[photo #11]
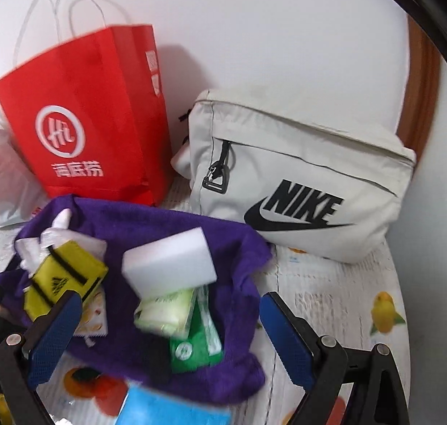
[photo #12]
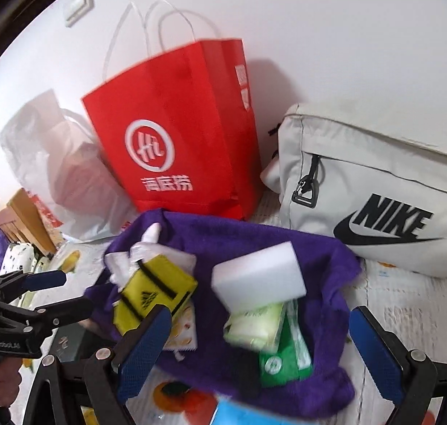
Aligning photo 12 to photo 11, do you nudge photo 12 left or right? left
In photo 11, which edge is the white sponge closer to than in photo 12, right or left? left
